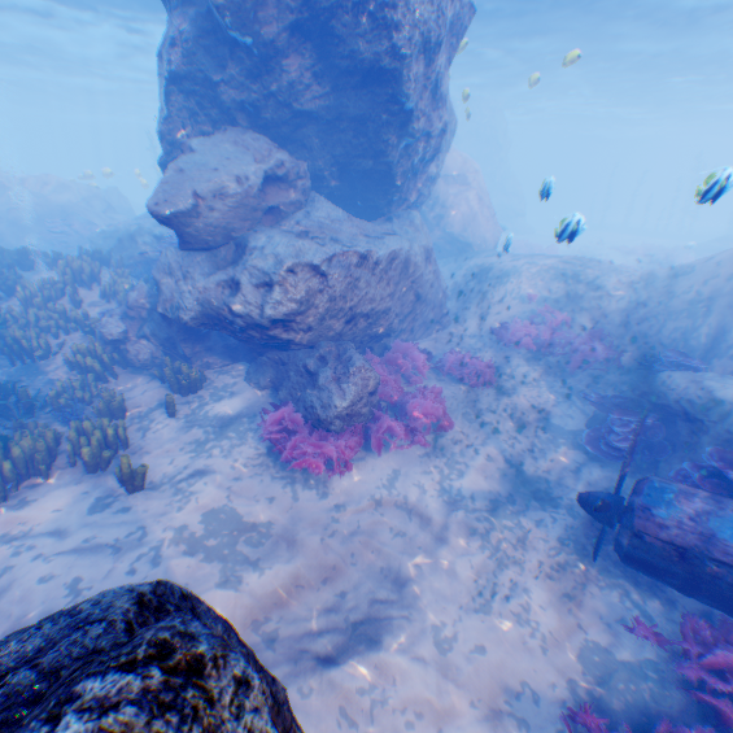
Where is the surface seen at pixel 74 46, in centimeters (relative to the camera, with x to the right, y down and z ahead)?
(-2097, -2293, 2948)

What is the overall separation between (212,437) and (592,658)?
22.5 feet

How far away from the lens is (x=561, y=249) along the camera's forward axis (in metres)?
34.5

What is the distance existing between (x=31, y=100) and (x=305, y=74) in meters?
66.4

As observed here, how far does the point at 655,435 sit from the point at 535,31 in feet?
87.8

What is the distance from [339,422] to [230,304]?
10.3 ft

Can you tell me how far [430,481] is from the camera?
7810 millimetres

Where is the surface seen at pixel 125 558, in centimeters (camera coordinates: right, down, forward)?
(-320, 254, 532)

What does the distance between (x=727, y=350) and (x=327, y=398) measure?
31.3 feet

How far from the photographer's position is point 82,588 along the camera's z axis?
489 cm

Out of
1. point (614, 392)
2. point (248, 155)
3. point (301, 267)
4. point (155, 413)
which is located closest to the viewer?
point (301, 267)

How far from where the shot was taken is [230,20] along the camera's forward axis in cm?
794

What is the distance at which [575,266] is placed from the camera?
52.4ft

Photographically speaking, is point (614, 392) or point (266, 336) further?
point (614, 392)

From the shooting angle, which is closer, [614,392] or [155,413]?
[155,413]

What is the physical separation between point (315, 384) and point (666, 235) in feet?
183

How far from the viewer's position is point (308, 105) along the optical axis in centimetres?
962

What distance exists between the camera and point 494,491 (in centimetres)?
784

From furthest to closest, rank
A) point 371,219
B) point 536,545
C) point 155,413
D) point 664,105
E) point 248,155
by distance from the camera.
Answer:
point 664,105, point 371,219, point 248,155, point 155,413, point 536,545

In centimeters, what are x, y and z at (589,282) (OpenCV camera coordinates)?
(753, -284, 1442)

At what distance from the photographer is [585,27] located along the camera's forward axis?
24.2 metres

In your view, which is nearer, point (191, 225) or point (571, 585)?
point (571, 585)

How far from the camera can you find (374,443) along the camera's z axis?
820 centimetres
